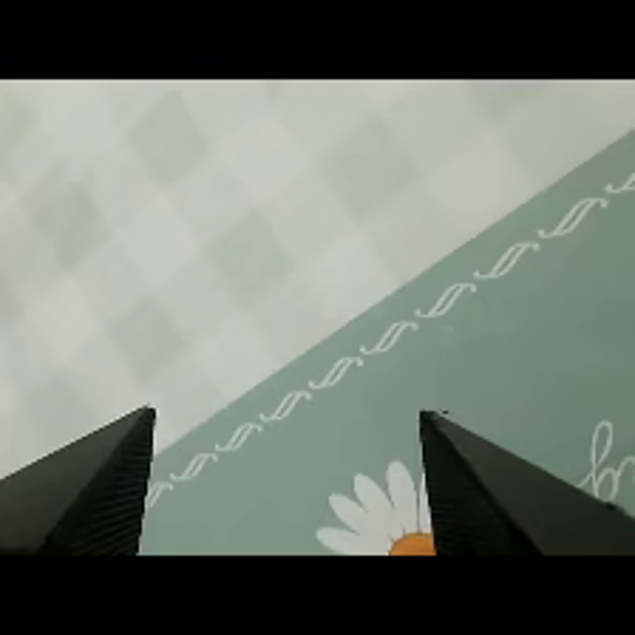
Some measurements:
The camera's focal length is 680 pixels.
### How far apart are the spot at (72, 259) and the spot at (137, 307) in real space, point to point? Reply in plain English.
Taking depth into account, the spot at (72, 259) and the spot at (137, 307) are 4.9cm apart.

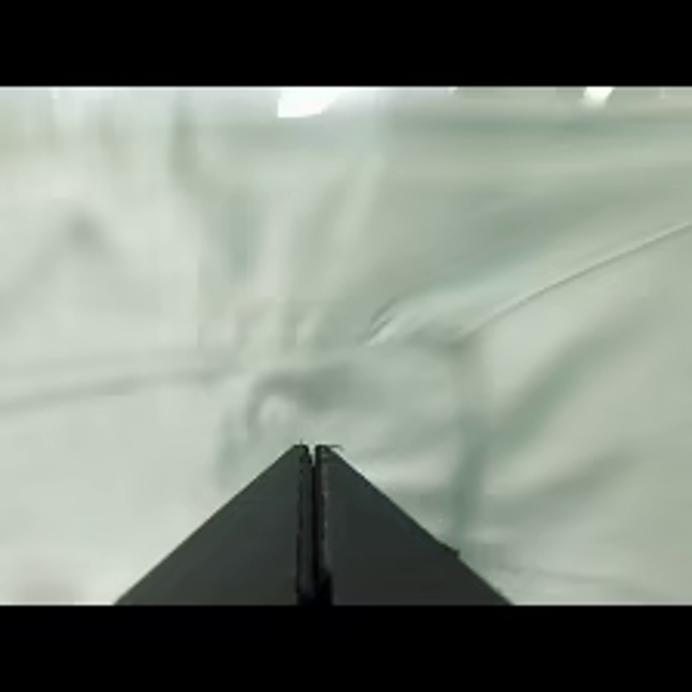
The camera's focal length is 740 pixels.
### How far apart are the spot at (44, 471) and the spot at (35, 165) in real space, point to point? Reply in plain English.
Taking depth into account, the spot at (44, 471) and the spot at (35, 165) are 9.3cm apart.

